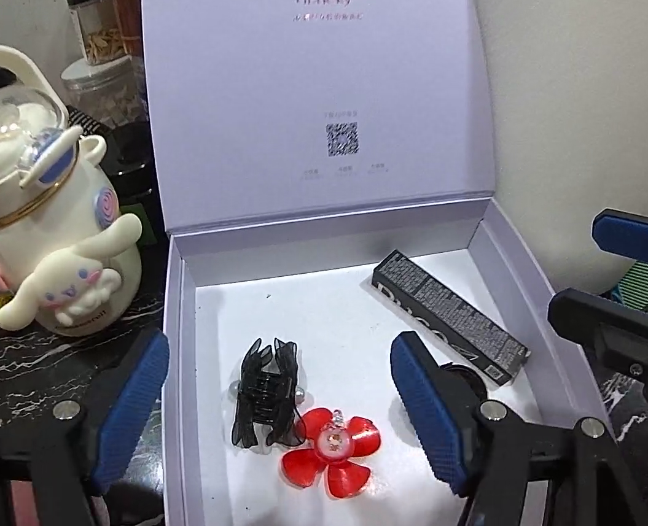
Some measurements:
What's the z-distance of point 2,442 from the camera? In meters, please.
0.056 m, roughly.

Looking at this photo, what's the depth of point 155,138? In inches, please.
Approximately 7.6 in.

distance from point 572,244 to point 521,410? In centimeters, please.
Somewhere around 12.1 cm.

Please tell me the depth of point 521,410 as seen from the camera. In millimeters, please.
It's 209 mm away.

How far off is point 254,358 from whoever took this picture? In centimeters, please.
I'd say 20.1 cm.

